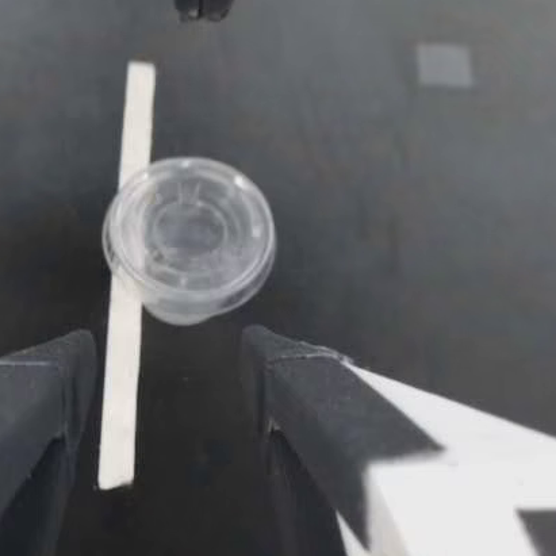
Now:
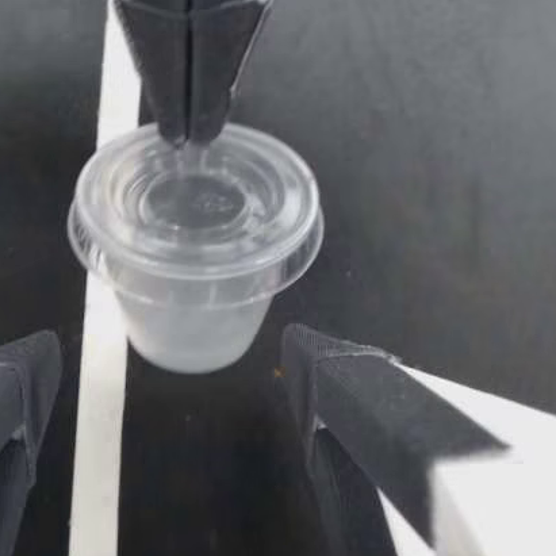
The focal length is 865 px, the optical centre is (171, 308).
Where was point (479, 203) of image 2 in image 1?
[395, 234]
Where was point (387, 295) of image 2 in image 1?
[329, 296]
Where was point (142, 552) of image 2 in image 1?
[152, 468]
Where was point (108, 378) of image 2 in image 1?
[128, 348]
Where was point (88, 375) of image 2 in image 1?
[113, 346]
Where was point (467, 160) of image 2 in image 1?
[386, 205]
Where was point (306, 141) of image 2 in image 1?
[270, 190]
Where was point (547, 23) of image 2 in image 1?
[444, 112]
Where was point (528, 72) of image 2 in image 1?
[431, 145]
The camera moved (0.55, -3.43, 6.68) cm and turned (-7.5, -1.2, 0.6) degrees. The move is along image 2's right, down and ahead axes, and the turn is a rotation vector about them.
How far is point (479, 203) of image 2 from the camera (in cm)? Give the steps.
Match in image 1: (395, 234)
Lens distortion: small
Corrected for the turn = (395, 234) rotated by (7.5, 1.2, -0.6) degrees = (418, 115)
Disparity in y = 115 − 203 = -88 px
Pixels from centre = 115 − 308 = -193 px
Depth = (focal length × move down − pixels from centre × move ahead) ÷ disparity = (865 × (-3.43) − (-193) × 6.68) ÷ (-88) = (-2966.95 − (-1289.24)) ÷ (-88) = -1677.71 ÷ (-88) = 19.1 cm
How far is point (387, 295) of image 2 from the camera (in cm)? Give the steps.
Match in image 1: (329, 296)
Lens distortion: small
Corrected for the turn = (329, 296) rotated by (7.5, 1.2, -0.6) degrees = (349, 180)
Disparity in y = 180 − 295 = -115 px
Pixels from centre = 180 − 308 = -128 px
Depth = (focal length × move down − pixels from centre × move ahead) ÷ disparity = (865 × (-3.43) − (-128) × 6.68) ÷ (-115) = (-2966.95 − (-855.04)) ÷ (-115) = -2111.91 ÷ (-115) = 18.4 cm
